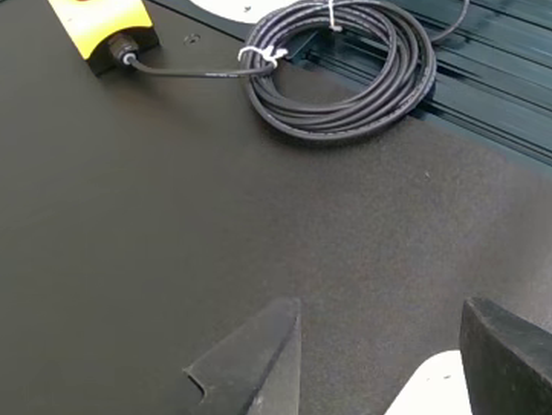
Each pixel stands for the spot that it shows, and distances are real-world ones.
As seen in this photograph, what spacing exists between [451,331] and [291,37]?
0.31 meters

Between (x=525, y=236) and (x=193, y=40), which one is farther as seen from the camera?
(x=193, y=40)

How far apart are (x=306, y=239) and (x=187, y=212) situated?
10.1cm

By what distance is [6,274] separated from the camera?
0.48 m

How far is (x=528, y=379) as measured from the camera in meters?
0.07

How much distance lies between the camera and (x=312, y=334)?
39.5 centimetres

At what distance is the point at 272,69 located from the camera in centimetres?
51.9

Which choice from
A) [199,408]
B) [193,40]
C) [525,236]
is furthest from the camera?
[193,40]

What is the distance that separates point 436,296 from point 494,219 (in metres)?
0.07

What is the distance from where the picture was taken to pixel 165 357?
1.341ft

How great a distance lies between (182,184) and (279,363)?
0.42m

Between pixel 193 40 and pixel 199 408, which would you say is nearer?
pixel 199 408

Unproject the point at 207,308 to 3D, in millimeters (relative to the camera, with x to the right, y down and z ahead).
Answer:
(-48, 71, 423)

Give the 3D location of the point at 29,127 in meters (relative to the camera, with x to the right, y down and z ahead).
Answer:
(-0.226, -0.073, 0.571)

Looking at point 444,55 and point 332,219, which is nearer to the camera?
point 332,219

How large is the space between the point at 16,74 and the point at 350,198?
381 mm

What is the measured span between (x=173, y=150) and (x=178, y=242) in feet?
0.31

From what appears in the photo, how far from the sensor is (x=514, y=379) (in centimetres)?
7.8

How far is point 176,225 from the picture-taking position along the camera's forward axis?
46.9cm

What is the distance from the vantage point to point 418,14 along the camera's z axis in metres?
0.55

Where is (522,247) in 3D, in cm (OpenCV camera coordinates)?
(16.8, 2.7, 39.6)

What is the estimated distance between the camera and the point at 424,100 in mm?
493

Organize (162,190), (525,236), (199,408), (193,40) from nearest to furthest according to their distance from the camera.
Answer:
(199,408) → (525,236) → (162,190) → (193,40)
